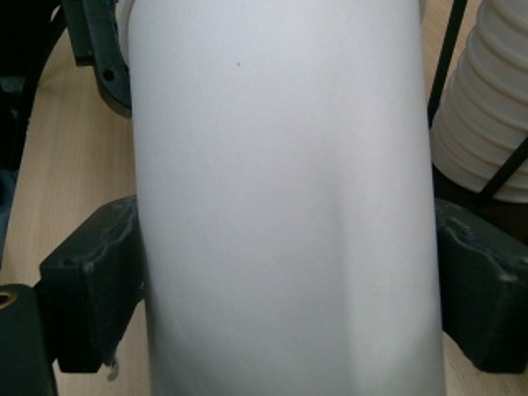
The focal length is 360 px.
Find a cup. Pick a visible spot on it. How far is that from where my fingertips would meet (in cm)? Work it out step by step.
Where the fingertips would meet: pixel (275, 218), depth ≈ 11.2 cm
Cup: pixel (278, 122), depth ≈ 6.4 cm
Forward = object depth − fingertip depth = 6.4 − 11.2 = -4.8 cm
Right of the fingertips ≈ -0.3 cm
Down from the fingertips ≈ -2.0 cm
Total distance = √(forward² + right² + down²) = √((-4.8)² + (-0.3)² + (-2.0)²) = 5.2 cm
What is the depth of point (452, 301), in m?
0.076
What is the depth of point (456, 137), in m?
0.206
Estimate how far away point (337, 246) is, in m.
0.064
